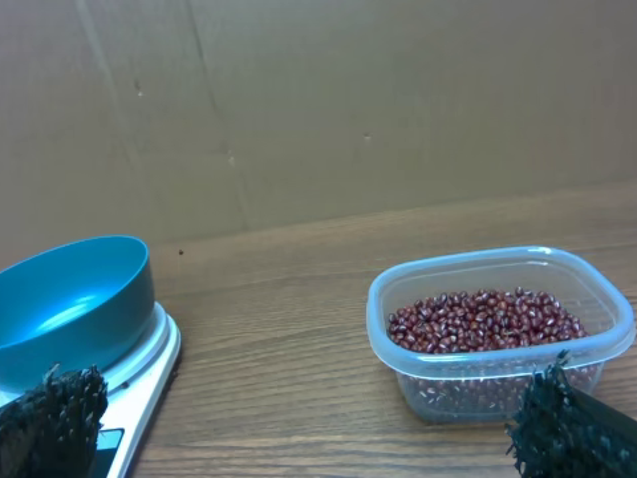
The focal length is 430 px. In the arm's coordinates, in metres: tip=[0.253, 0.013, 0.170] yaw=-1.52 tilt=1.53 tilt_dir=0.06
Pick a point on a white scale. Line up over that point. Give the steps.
White scale: pixel (136, 376)
Where the gripper would land: below the picture
Offset right in the picture ≈ -0.180 m
Offset up in the picture ≈ 0.193 m
Picture right, in the arm's axes = (cos(yaw), sin(yaw)) = (cos(-1.52), sin(-1.52)) = (0.051, -0.999)
Picture up, in the arm's axes = (-sin(yaw), cos(yaw)) = (0.999, 0.051)
Move = offset right × picture right + offset up × picture up = -0.180 × (0.051, -0.999) + 0.193 × (0.999, 0.051) = (0.184, 0.190) m
Goal = tip + move = (0.253, 0.013) + (0.184, 0.190) = (0.437, 0.203) m
Length of the move = √(0.184² + 0.190²) = 0.264 m
Already lined up (within 0.02 m)? 0.264 ≥ 0.02, so no
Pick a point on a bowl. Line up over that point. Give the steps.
Bowl: pixel (459, 387)
Where the gripper would land: below the picture
Offset right in the picture ≈ 0.062 m
Offset up in the picture ≈ 0.119 m
Picture right, in the arm's axes = (cos(yaw), sin(yaw)) = (cos(-1.52), sin(-1.52)) = (0.051, -0.999)
Picture up, in the arm's axes = (-sin(yaw), cos(yaw)) = (0.999, 0.051)
Move = offset right × picture right + offset up × picture up = 0.062 × (0.051, -0.999) + 0.119 × (0.999, 0.051) = (0.122, -0.056) m
Goal = tip + move = (0.253, 0.013) + (0.122, -0.056) = (0.375, -0.043) m
Length of the move = √(0.122² + (-0.056)²) = 0.134 m
Already lined up (within 0.02 m)? 0.134 ≥ 0.02, so no
